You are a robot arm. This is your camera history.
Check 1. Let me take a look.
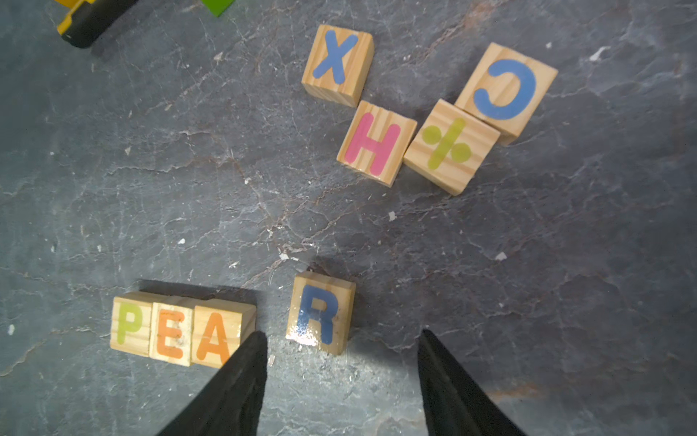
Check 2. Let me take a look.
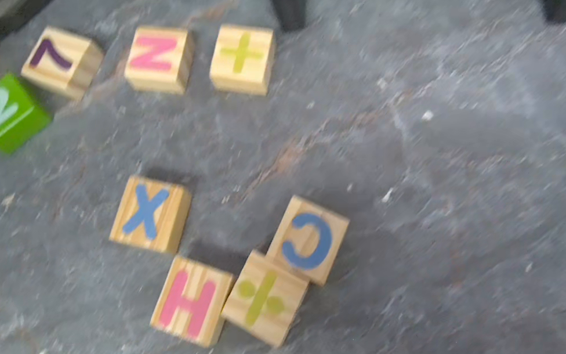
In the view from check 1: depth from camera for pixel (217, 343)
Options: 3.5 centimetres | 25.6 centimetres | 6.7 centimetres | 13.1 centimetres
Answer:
13.1 centimetres
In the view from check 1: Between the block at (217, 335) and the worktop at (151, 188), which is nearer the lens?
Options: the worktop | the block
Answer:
the block
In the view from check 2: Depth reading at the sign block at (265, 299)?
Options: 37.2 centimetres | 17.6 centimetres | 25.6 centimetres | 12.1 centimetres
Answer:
17.6 centimetres
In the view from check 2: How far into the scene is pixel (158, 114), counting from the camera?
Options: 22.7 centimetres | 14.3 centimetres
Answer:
22.7 centimetres
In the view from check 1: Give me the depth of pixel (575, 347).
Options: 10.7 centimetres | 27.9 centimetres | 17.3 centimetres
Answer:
10.7 centimetres
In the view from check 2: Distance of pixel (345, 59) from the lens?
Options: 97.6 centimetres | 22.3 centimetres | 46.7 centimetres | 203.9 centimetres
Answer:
22.3 centimetres
